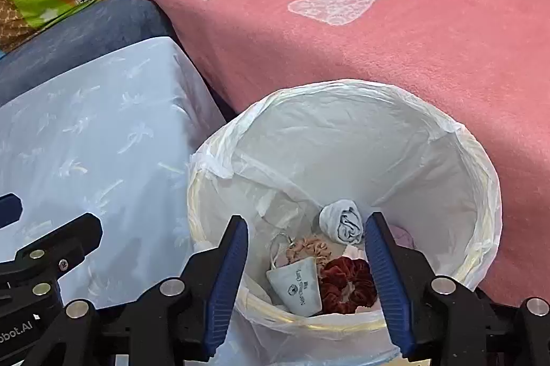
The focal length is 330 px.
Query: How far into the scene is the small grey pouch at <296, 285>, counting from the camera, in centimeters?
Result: 34.4 centimeters
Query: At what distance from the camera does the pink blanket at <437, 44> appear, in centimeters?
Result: 34.6 centimeters
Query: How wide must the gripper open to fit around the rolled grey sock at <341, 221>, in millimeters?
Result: 53 millimeters
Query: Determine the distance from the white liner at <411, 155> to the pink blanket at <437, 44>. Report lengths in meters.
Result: 0.133 meters
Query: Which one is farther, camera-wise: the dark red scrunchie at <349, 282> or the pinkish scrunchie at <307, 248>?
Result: the pinkish scrunchie
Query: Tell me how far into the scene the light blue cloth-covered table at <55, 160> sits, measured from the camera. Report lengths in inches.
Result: 12.7 inches
